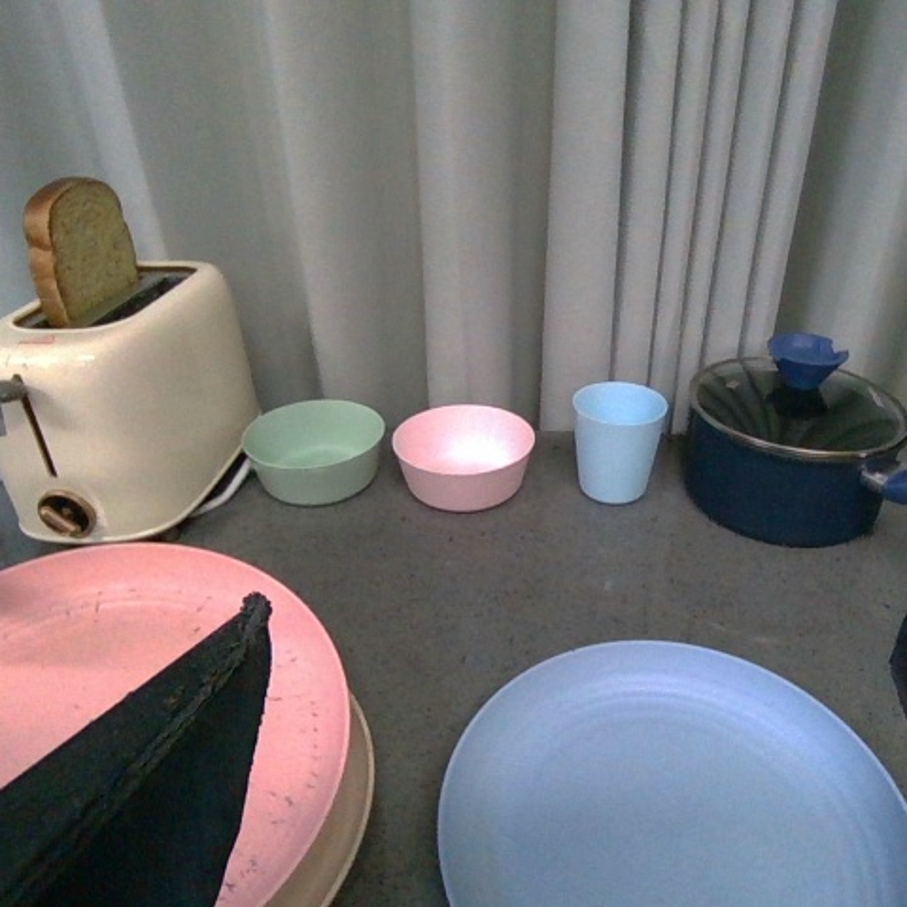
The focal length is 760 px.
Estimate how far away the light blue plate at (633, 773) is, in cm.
37.7
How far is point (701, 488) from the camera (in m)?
0.61
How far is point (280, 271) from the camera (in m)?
0.69
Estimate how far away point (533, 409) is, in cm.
75.4
